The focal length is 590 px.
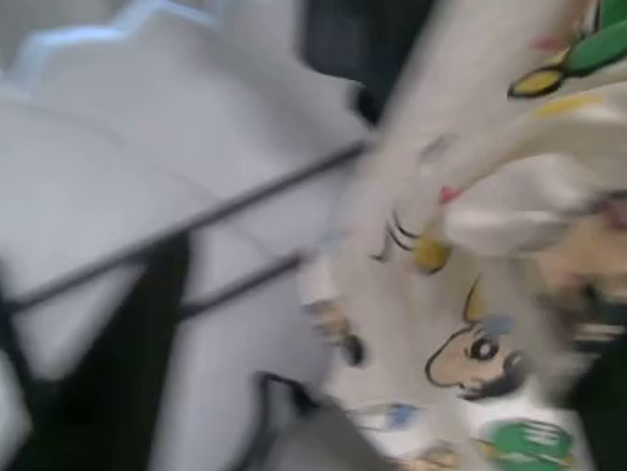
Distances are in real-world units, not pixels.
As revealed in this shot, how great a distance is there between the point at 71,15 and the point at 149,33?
0.16 m

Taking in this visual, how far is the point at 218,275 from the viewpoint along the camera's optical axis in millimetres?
936

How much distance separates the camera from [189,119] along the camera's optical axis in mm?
1133

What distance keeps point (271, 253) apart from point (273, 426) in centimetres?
28.3

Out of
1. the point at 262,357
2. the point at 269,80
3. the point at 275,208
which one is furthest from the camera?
the point at 269,80

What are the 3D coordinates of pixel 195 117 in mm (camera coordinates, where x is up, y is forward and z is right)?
(224, 1136, -225)

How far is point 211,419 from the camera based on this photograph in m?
0.81

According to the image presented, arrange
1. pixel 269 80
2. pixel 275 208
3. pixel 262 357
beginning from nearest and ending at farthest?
pixel 262 357
pixel 275 208
pixel 269 80

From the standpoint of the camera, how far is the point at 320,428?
573 millimetres

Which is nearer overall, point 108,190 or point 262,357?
point 262,357

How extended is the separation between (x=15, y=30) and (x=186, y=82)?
1.128ft

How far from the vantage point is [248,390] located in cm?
83.5

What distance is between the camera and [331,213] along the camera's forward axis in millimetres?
1009

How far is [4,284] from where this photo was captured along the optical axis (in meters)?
0.93

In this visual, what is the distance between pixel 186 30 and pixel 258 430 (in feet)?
2.86

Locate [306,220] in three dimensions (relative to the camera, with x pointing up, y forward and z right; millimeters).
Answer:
(23, 1000, -11)

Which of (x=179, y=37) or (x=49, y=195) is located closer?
(x=49, y=195)

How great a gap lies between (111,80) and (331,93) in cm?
44.0

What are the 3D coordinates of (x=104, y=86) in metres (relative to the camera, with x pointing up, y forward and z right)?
(0.295, 1.180, -0.414)

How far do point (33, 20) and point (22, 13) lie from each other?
0.097 ft

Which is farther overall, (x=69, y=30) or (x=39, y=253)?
(x=69, y=30)

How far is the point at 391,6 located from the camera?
0.63 metres

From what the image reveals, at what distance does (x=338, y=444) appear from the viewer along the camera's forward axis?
1.842 feet
